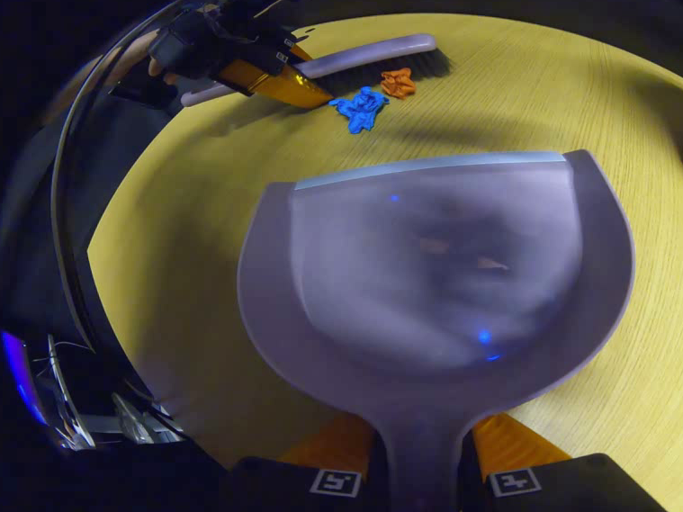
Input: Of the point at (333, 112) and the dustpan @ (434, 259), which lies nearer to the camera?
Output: dustpan @ (434, 259)
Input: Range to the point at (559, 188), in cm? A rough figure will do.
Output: 12
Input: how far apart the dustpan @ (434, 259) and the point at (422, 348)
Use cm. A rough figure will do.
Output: 5
